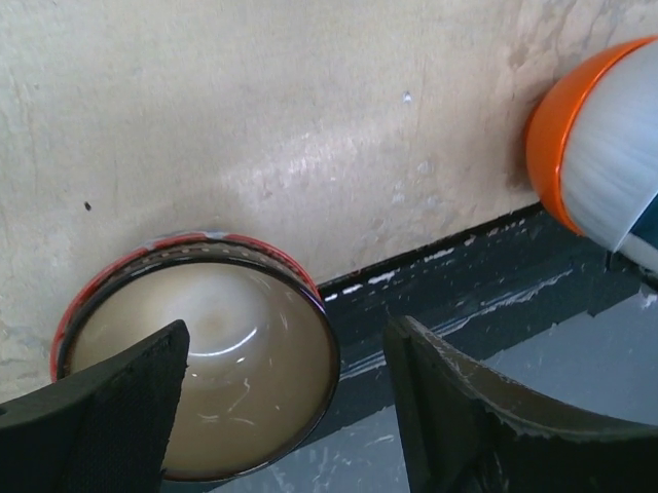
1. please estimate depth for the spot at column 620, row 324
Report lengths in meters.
0.424 m
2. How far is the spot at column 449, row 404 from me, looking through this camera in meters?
0.098 m
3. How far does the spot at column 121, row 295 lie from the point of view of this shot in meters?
0.179 m
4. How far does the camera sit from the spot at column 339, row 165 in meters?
0.247 m
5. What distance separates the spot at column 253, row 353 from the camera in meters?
0.212 m
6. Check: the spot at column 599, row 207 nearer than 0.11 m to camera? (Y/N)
N
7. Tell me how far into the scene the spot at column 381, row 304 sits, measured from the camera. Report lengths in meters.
0.295 m
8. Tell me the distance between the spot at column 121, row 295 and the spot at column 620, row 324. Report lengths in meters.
0.442 m
